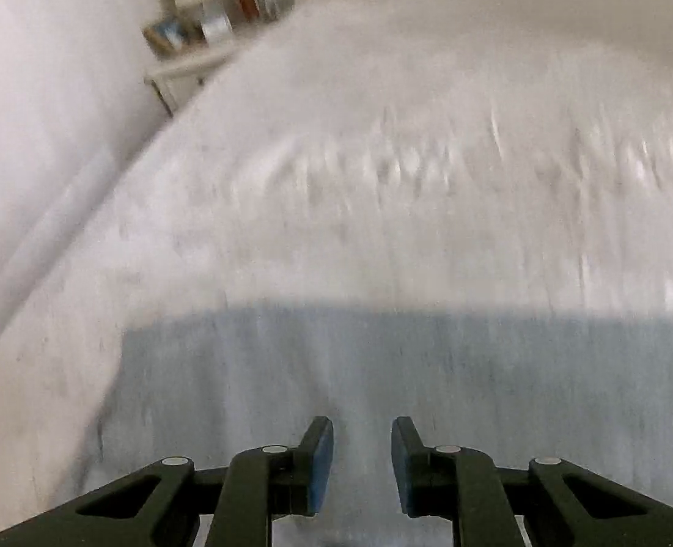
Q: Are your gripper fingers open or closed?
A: They are open, with a gap between the two fingertips.
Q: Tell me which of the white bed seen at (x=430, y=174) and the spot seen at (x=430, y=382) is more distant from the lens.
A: My answer is the white bed.
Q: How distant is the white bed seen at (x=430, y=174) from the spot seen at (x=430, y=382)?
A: Roughly 11.3 inches.
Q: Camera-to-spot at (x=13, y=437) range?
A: It's about 15.3 inches away.
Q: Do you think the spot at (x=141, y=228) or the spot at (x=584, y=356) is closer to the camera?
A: The spot at (x=584, y=356) is in front.
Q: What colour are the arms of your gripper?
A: The gripper's arms are black.
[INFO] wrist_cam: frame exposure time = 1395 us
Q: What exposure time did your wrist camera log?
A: 1395 us
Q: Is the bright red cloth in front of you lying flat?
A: The cloth lying flat in front of you is blue-grey, not bright red.
